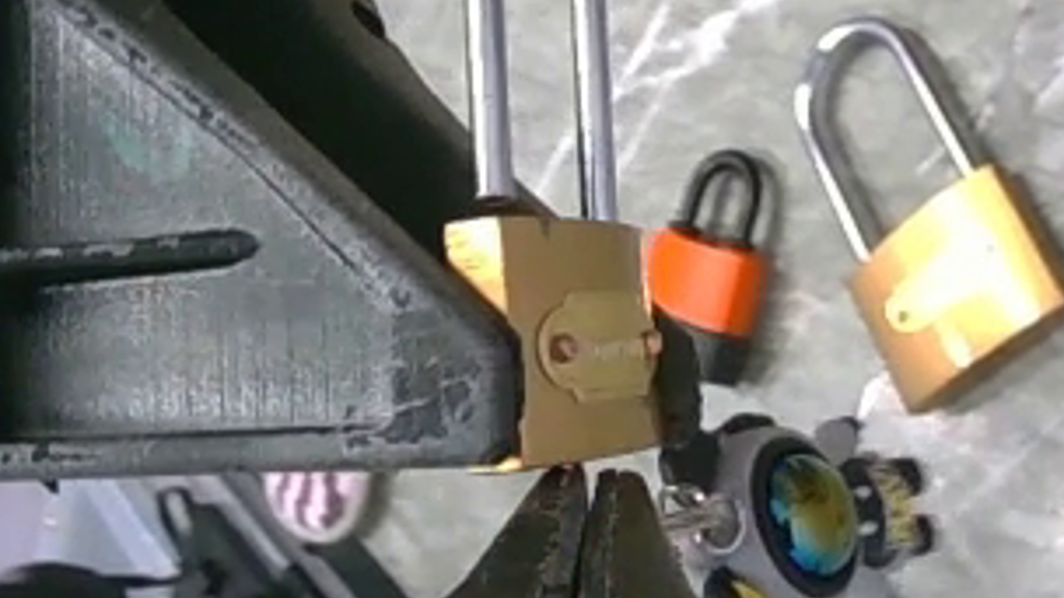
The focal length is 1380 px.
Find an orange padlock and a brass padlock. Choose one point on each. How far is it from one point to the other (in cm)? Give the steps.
Orange padlock: pixel (708, 264), depth ≈ 42.9 cm
Brass padlock: pixel (957, 281), depth ≈ 36.5 cm
Offset in the image plane ≈ 6.3 cm
Depth offset = 42.9 - 36.5 = 6.4 cm
Distance = sqrt(offset in the image plane^2 + depth offset^2) = sqrt(6.3^2 + 6.4^2) = 9.0 cm
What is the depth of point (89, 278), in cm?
15.4
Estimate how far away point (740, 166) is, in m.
0.438
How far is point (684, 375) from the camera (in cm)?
16.4
